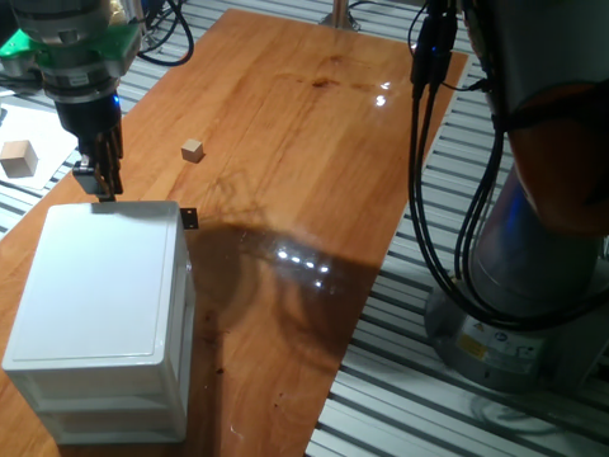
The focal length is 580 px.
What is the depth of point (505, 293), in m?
0.676
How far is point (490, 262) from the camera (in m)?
0.684
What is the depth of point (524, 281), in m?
0.659
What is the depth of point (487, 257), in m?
0.688
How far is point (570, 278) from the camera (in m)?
0.648
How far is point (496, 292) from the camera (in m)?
0.685
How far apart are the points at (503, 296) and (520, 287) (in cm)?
2.6
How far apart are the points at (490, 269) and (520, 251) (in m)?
0.040
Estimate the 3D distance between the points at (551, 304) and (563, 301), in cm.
1.3
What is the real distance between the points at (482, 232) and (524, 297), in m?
0.088
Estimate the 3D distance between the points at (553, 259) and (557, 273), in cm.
1.6
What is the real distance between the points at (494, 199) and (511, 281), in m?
0.100
